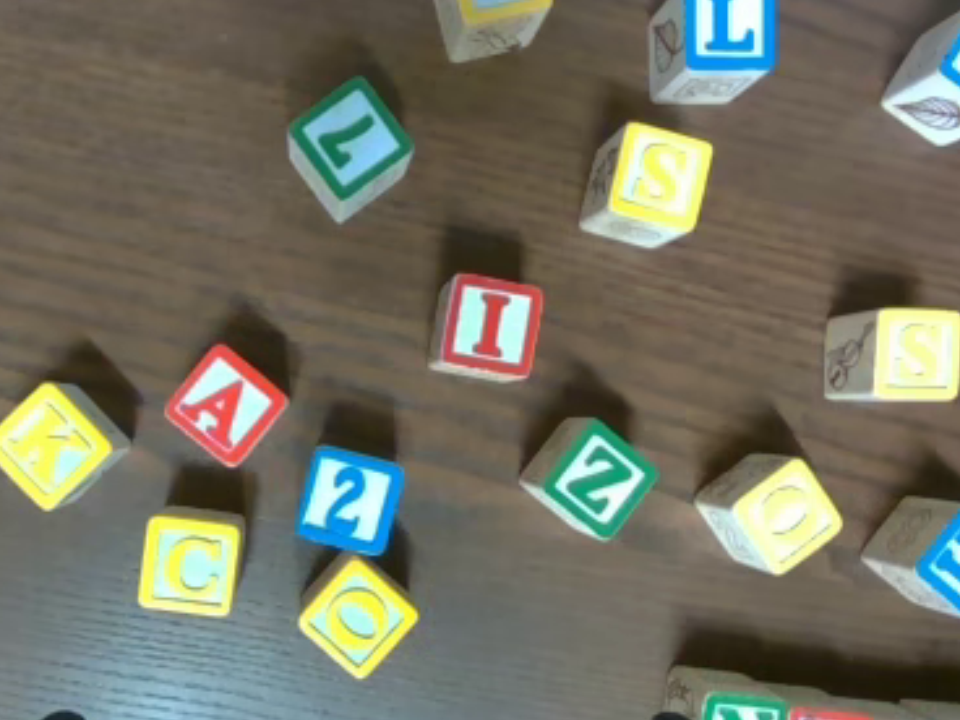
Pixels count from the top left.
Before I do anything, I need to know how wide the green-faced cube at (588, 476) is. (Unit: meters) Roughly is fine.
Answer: That'd be about 0.04 m.
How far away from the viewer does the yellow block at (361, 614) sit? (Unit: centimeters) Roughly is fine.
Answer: Roughly 28 cm from the viewpoint.
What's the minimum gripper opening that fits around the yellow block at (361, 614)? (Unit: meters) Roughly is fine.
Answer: About 0.03 m across.
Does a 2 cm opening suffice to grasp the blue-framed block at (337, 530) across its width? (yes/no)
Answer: No.
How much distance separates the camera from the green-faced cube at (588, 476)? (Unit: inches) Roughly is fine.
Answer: Estimated at 11 in.
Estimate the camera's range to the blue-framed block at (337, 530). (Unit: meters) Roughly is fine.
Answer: It's 0.27 m away.
